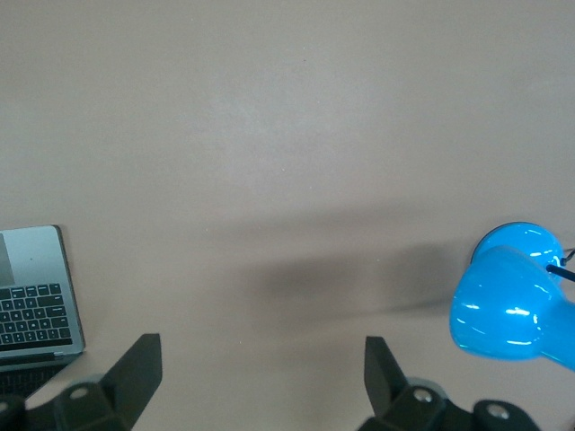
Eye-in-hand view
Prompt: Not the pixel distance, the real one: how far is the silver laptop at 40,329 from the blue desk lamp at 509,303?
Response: 649 mm.

